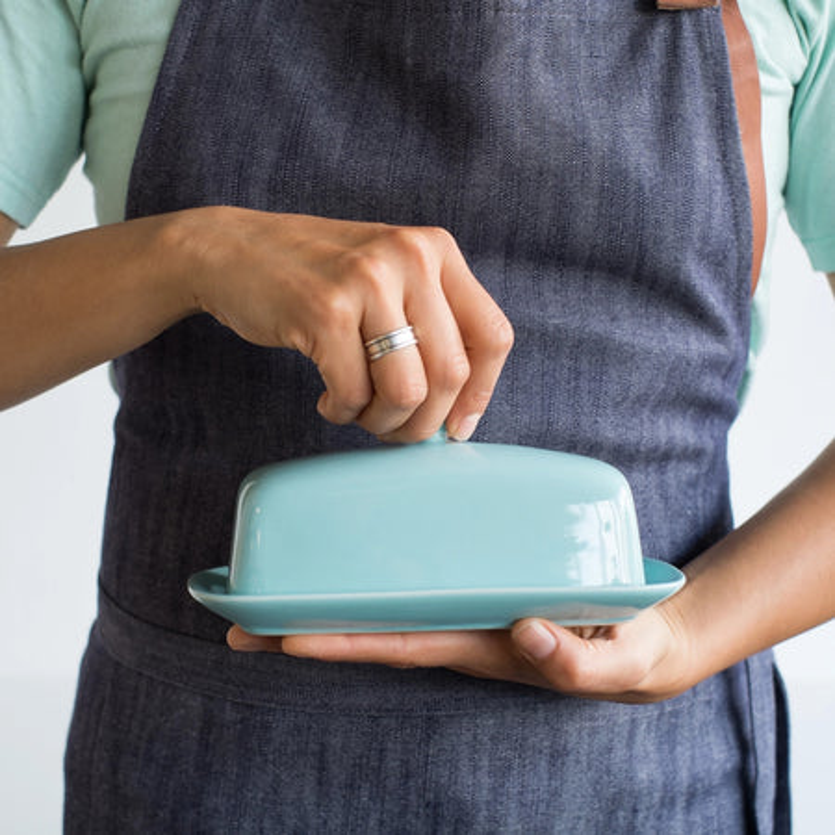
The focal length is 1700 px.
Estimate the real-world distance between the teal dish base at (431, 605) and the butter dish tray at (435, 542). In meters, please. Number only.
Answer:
0.027
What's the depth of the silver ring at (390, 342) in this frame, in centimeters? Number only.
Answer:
67.9
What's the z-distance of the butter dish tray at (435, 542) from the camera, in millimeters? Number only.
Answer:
706
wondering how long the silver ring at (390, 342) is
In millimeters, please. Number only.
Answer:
20
